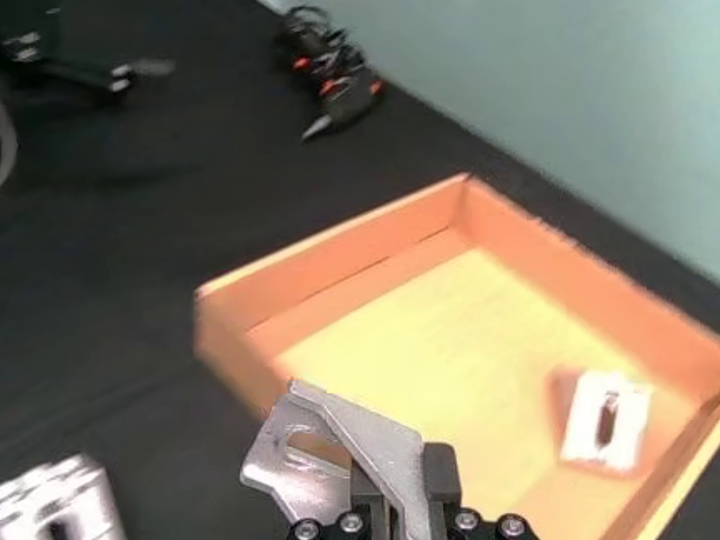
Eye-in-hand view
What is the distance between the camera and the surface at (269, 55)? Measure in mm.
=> 595 mm.
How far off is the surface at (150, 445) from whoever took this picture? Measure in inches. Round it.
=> 11 in.
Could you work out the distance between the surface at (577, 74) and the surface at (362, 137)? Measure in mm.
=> 383 mm.
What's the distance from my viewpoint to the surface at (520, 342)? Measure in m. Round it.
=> 0.37 m.
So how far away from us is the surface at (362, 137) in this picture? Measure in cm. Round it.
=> 52 cm.
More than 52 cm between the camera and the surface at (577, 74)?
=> Yes.
